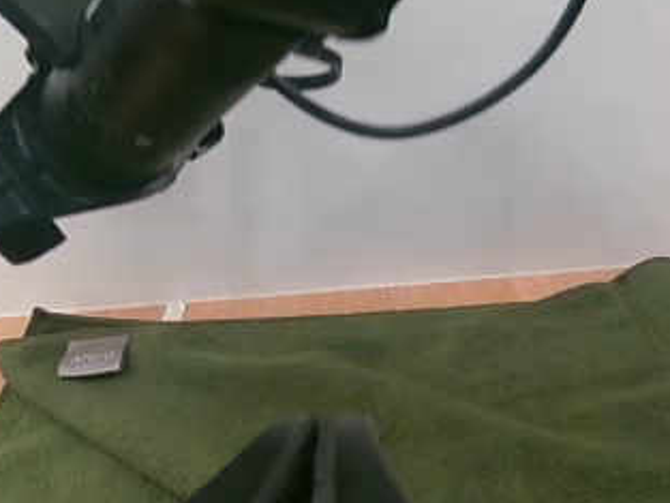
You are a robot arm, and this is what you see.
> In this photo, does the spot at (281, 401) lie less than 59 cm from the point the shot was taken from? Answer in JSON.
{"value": true}
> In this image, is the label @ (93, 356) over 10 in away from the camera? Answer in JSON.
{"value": true}
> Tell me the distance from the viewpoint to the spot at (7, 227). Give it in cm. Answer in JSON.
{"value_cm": 32.1}
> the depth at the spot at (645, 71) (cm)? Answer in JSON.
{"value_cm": 43.4}
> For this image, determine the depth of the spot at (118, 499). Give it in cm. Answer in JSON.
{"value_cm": 35.6}
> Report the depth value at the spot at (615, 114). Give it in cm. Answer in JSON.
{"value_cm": 44.6}
